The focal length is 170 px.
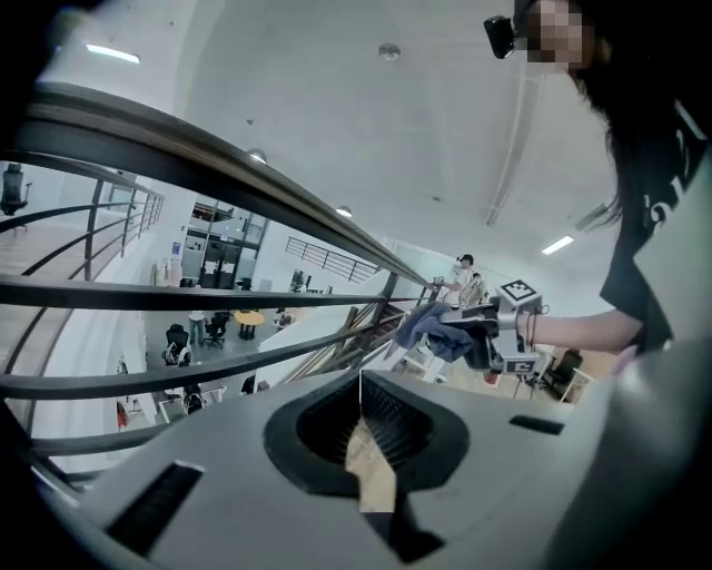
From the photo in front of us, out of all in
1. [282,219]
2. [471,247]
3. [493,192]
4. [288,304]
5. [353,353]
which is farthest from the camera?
[471,247]

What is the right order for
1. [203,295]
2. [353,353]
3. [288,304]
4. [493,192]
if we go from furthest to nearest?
[493,192] → [353,353] → [288,304] → [203,295]

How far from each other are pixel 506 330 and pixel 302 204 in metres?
0.468

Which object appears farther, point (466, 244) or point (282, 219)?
point (466, 244)

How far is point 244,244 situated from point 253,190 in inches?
367.09

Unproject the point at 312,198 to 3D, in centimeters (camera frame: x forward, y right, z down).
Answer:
(34.8, -10.6, -19.4)

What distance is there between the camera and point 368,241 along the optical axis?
2.002 feet

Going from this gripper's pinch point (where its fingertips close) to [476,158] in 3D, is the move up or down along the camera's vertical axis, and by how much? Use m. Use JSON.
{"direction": "up", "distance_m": 2.635}

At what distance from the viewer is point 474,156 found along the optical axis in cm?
251.4

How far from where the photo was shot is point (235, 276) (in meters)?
7.497

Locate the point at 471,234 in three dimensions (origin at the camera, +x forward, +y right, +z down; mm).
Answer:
(4831, 3691, -1661)

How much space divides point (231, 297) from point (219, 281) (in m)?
9.278

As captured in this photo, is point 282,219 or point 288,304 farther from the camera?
point 288,304

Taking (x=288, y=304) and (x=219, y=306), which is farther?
(x=288, y=304)

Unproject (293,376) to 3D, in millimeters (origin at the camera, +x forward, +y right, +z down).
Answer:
(2998, -1323, 1853)

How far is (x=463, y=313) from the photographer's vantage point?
29.9 cm

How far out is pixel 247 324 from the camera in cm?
487.5

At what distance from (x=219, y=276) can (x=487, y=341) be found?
31.527 ft

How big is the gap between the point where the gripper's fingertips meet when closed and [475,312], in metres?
0.276

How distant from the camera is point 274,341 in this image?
2410 millimetres

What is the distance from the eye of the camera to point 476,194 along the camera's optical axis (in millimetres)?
3546

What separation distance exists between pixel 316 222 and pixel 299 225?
45 mm

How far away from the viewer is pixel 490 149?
2.150 meters

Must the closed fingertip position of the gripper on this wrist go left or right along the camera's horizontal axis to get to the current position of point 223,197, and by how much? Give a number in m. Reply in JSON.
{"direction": "left", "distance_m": 0.235}

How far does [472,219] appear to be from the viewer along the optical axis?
4.706 m

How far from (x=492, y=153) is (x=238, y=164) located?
4.093 metres

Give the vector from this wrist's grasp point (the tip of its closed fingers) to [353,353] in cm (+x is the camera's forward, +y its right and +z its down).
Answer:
(90.6, -4.6, 38.2)
